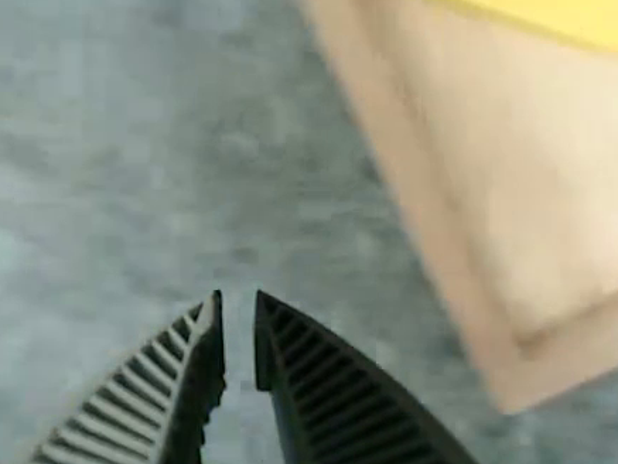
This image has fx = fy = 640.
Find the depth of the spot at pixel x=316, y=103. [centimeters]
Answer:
15.4
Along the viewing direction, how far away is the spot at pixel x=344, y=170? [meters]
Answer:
0.154
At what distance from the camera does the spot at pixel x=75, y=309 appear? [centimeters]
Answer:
15.4
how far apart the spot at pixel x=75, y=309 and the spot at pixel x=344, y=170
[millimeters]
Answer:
74
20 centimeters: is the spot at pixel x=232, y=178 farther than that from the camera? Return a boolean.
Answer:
false
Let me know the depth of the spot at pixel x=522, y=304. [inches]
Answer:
6.1
